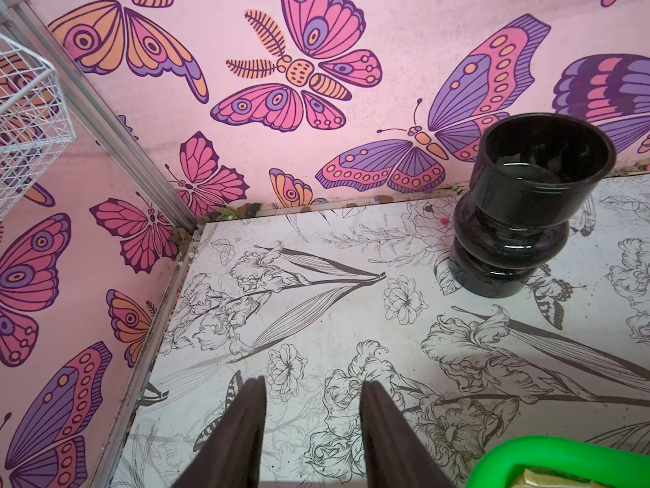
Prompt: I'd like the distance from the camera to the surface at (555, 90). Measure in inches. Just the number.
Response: 13.9

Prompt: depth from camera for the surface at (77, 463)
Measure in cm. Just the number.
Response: 34.7

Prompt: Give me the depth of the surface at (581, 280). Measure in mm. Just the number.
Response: 340

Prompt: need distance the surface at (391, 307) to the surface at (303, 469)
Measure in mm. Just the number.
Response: 197

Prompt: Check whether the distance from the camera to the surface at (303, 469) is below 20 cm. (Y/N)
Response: N

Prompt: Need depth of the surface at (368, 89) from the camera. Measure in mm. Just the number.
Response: 371

